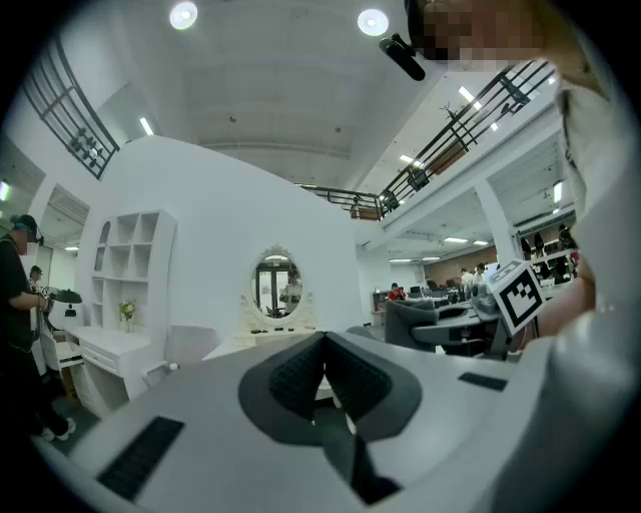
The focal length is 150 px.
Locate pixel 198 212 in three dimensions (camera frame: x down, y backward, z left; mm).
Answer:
(-438, -1256, 1219)

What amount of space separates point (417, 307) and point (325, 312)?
47.31 inches

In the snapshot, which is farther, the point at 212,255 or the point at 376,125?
the point at 376,125

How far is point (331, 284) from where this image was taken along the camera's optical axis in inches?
55.82

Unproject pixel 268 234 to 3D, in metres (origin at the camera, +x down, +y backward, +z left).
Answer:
(-0.201, -1.379, 0.479)

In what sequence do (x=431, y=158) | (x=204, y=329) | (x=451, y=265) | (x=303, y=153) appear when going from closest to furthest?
(x=204, y=329) → (x=431, y=158) → (x=303, y=153) → (x=451, y=265)

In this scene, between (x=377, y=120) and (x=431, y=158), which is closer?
(x=431, y=158)

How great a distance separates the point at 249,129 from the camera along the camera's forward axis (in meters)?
3.334

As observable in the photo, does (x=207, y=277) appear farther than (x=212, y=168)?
No

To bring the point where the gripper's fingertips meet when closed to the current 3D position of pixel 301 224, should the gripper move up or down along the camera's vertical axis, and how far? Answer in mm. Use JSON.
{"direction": "up", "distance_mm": 368}

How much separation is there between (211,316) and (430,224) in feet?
14.703

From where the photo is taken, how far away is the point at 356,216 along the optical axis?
361.8 cm

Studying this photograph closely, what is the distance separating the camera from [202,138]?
3.177 meters

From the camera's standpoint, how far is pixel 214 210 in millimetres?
1301

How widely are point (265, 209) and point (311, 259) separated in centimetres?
67.7

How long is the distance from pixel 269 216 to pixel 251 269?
537mm

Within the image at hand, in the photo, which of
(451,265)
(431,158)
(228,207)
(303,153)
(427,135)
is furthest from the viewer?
(451,265)

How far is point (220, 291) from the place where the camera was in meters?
1.164

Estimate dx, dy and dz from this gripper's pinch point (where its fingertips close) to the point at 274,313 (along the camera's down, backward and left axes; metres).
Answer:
(0.447, -1.142, 0.401)

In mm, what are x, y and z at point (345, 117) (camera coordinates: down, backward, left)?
(-3645, -3116, -666)

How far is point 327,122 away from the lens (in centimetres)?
330.4

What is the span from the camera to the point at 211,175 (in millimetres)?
1370

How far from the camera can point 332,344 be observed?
0.097 m

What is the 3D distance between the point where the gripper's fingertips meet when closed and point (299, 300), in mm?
1274

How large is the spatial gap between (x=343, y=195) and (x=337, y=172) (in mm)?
2139

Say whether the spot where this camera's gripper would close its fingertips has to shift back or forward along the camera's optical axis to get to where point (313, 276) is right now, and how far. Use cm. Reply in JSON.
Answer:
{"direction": "forward", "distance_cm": 128.1}

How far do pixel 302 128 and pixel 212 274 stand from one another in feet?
14.526
